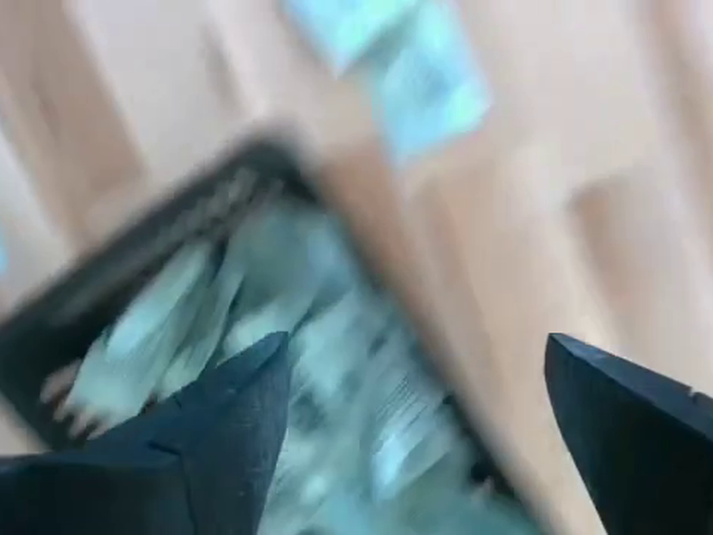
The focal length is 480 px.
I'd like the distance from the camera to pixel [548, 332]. Around 7.0 in
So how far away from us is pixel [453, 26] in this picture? Around 6.4 in
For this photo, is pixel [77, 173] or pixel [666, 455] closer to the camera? Pixel [666, 455]
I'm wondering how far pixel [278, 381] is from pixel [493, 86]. Around 5.0 in
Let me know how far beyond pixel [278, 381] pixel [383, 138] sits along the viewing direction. Around 3.0 in
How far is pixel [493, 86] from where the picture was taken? Around 6.5 in
